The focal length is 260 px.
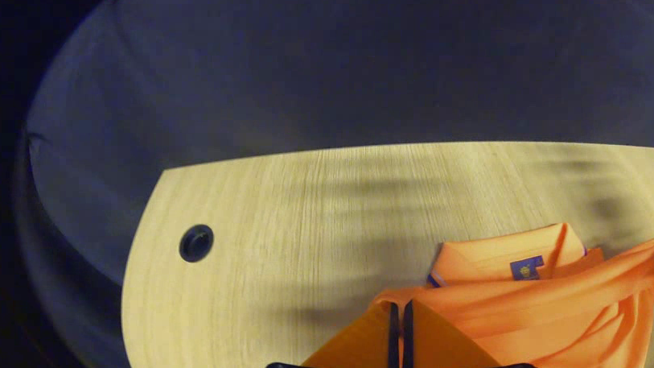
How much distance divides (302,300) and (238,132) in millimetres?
254

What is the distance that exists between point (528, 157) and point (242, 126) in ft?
1.28

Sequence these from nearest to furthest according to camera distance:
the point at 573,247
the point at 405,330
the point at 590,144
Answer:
the point at 405,330
the point at 573,247
the point at 590,144

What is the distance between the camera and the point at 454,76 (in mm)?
224

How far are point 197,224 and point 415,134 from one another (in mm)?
324

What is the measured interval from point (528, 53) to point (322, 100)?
23.5 centimetres

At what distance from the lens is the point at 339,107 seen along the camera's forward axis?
29.0cm

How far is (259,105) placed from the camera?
0.971ft

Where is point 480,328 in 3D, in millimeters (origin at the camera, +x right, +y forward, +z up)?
(118, 153, -138)

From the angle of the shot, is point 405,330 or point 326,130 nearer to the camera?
point 405,330

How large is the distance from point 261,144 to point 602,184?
0.50 meters

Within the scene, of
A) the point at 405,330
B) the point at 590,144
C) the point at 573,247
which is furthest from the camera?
the point at 590,144

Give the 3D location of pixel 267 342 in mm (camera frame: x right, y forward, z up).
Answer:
(-72, 205, -170)

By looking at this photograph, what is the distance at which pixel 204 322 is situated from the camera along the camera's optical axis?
0.758ft

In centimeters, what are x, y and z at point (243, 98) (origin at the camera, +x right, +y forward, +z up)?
(-10.8, 28.8, 11.5)

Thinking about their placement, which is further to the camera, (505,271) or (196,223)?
(196,223)

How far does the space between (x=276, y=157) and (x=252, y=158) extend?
4.4 cm

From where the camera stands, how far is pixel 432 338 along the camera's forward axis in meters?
0.09

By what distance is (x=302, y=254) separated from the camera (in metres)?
0.26

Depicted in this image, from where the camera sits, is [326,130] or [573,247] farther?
[326,130]

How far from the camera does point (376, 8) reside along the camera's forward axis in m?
0.17

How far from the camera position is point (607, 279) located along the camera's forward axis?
119mm

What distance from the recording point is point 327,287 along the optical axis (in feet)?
0.76
